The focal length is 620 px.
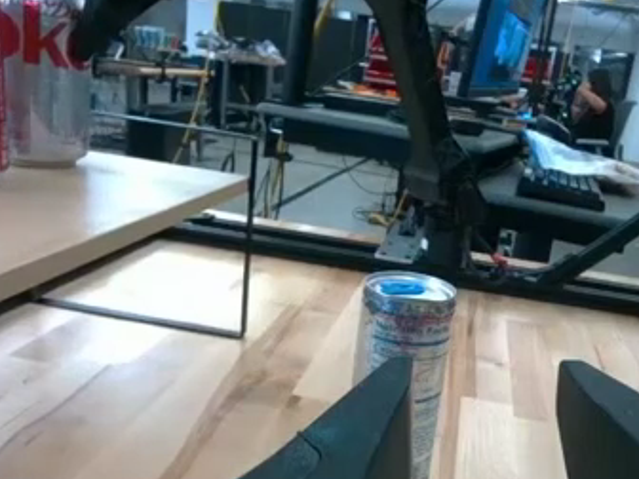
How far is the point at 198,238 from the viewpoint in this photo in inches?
33.46

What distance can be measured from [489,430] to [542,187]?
24.15 inches

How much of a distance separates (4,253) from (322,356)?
0.984ft

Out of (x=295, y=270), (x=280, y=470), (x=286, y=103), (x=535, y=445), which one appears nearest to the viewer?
(x=280, y=470)

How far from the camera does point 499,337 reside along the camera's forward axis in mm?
615

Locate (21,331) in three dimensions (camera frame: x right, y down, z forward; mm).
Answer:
(-242, 78, 556)

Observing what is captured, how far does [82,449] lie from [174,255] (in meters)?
0.402

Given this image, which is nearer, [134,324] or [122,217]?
[122,217]

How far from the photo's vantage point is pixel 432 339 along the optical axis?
1.033 ft

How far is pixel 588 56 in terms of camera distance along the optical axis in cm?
398.6

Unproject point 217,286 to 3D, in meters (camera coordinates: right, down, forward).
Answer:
(-0.107, 0.052, 0.696)

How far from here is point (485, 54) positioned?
1195 mm

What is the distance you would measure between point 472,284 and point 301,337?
0.272 meters

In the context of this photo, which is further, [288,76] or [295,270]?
[288,76]

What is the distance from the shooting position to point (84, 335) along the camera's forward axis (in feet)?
1.823

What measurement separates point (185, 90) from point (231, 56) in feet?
1.130

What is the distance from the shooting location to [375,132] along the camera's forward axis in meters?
1.091

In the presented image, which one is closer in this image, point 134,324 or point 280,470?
point 280,470

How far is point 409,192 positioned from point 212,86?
340.4cm

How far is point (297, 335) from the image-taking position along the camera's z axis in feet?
1.929

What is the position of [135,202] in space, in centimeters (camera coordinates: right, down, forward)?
(-11.2, -2.2, 41.5)

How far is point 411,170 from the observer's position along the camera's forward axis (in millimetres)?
738

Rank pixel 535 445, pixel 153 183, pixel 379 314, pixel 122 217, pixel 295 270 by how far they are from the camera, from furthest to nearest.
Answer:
1. pixel 295 270
2. pixel 153 183
3. pixel 535 445
4. pixel 122 217
5. pixel 379 314
